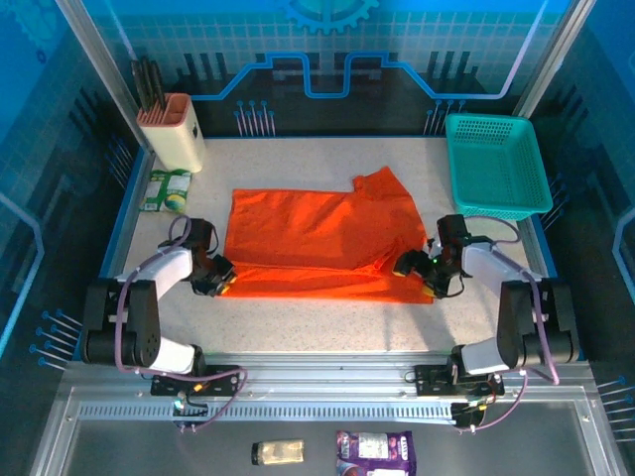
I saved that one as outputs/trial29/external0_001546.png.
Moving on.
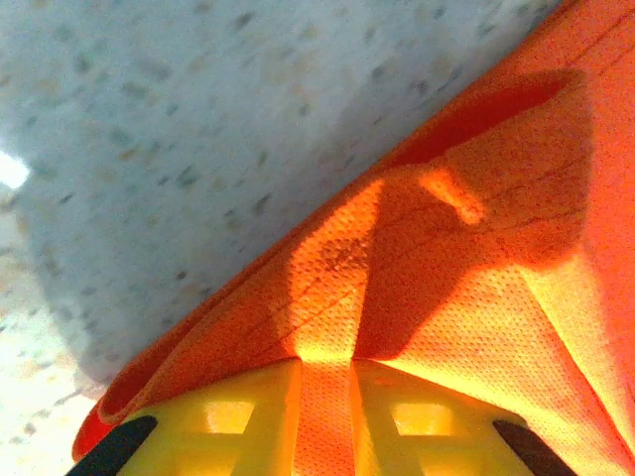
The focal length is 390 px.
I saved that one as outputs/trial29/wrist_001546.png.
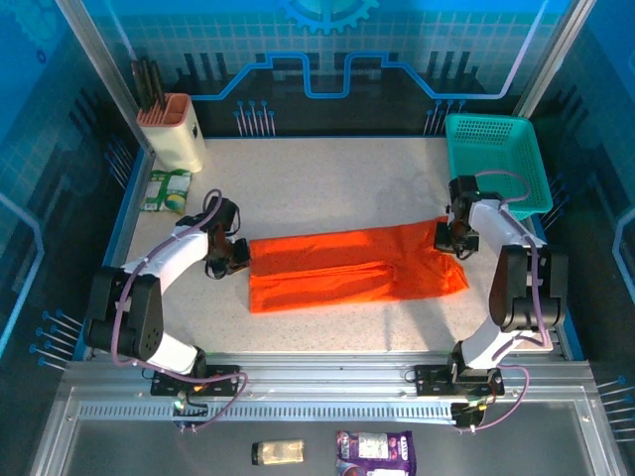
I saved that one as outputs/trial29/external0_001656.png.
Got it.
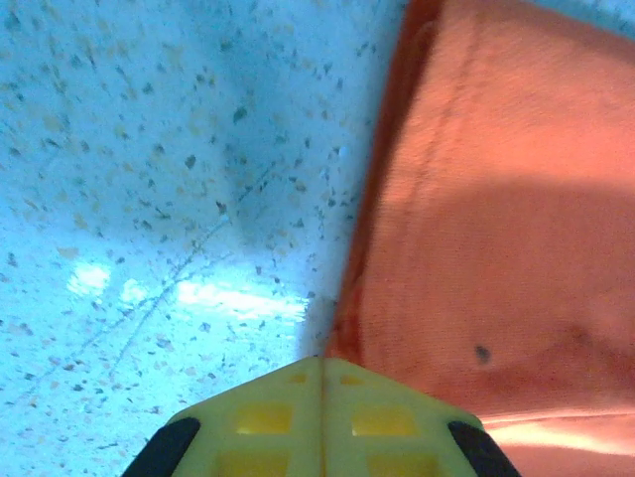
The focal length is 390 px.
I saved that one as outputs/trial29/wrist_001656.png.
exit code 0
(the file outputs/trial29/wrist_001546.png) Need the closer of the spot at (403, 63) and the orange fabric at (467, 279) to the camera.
The spot at (403, 63).
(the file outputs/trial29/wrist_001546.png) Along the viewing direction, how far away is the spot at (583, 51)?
7.0 cm.
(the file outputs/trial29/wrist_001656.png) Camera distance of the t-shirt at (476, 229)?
13.3 cm.
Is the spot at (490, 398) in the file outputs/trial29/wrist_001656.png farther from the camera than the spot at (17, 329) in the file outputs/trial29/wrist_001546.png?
Yes.
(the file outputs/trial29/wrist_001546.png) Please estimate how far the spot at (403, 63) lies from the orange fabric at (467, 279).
4.9 cm.
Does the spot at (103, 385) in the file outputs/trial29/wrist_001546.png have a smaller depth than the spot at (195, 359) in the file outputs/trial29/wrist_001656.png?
Yes.
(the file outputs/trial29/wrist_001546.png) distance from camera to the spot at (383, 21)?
6.1 cm.
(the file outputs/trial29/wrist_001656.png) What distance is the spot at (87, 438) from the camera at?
13.1 cm.
